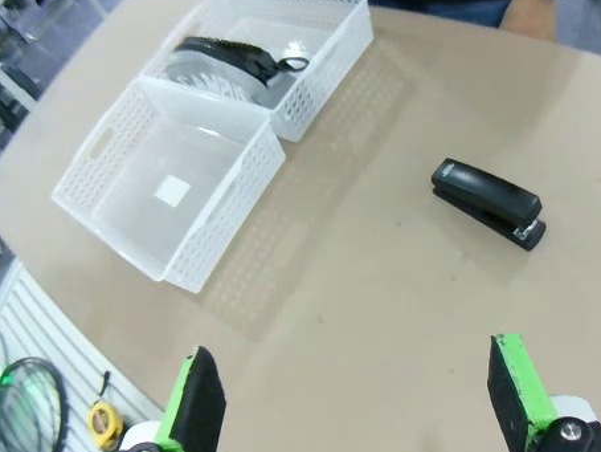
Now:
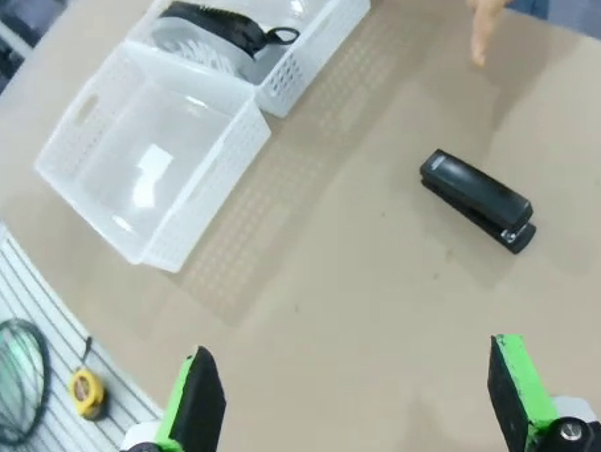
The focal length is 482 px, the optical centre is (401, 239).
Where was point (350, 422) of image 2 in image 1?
[377, 426]
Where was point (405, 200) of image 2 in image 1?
[419, 210]
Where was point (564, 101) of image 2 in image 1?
[562, 109]
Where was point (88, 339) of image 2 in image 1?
[105, 374]
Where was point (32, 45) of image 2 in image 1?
[36, 98]
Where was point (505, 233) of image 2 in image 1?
[516, 231]
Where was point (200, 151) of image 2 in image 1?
[217, 178]
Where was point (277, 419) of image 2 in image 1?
[303, 429]
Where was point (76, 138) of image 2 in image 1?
[92, 171]
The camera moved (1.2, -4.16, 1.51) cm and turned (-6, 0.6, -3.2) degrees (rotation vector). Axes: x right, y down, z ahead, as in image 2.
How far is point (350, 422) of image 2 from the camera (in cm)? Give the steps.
Match in image 1: (377, 426)
Lens distortion: too large to triangulate
Depth ≈ 40.7 cm
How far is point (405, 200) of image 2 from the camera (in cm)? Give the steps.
Match in image 1: (419, 210)
Lens distortion: small
Without the rotation = (419, 210) rotated by (6, -0.6, 3.2) degrees = (417, 160)
Parallax in y = 160 − 200 = -40 px
Pixels from centre = 160 − 239 = -79 px
Depth = (focal length × move down − pixels from centre × move ahead) / parallax = (482 × (-4.16) − (-79) × 1.51) / (-40) = (-2005.12 − (-119.29)) / (-40) = -1885.83 / (-40) = 47.1 cm
